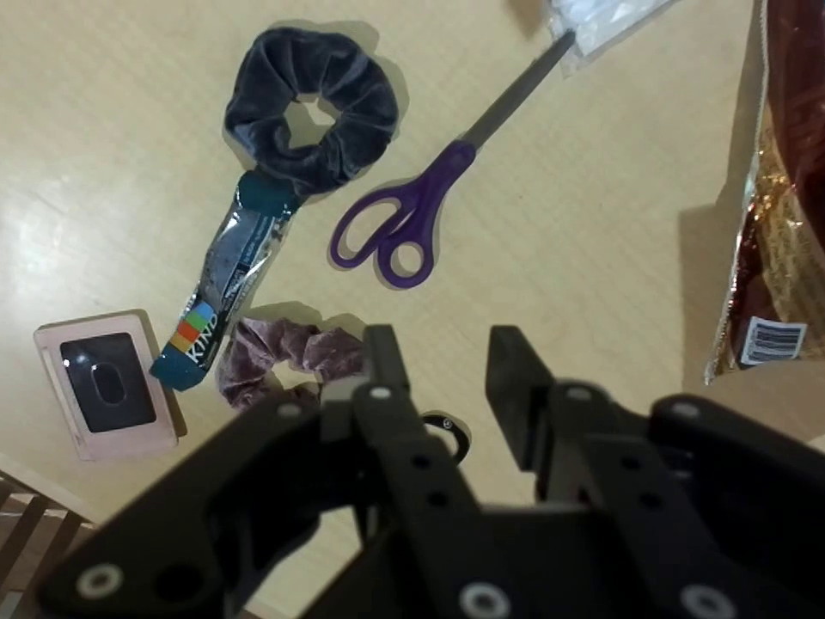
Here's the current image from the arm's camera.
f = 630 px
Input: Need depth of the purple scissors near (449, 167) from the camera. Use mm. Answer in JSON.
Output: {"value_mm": 398}
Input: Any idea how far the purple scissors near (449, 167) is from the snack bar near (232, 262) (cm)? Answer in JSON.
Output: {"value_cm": 15.3}
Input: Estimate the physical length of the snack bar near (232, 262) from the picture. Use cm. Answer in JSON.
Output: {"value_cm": 15.7}
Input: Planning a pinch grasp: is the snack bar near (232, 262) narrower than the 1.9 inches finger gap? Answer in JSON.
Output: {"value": true}
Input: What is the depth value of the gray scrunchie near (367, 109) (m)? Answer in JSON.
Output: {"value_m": 0.379}
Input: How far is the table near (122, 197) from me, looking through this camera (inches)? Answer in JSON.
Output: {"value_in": 16.3}
